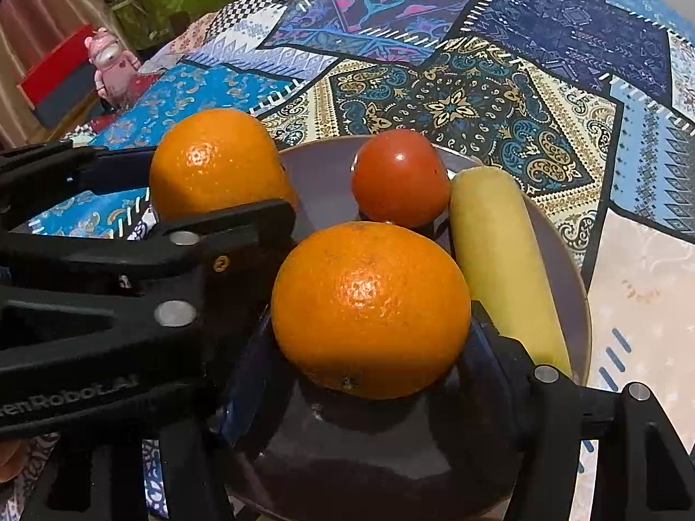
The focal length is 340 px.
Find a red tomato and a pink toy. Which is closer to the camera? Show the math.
Red tomato: at (399, 174), depth ≈ 14.1 cm
Pink toy: at (116, 65), depth ≈ 61.2 cm
Comparison: 14.1 < 61.2
Closer to the camera: red tomato
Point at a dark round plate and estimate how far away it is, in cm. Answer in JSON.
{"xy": [323, 461], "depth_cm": 10.1}
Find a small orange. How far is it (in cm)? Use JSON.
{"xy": [372, 307], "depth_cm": 8.5}
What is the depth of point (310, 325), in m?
0.087
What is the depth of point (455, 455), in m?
0.101
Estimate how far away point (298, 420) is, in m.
0.113
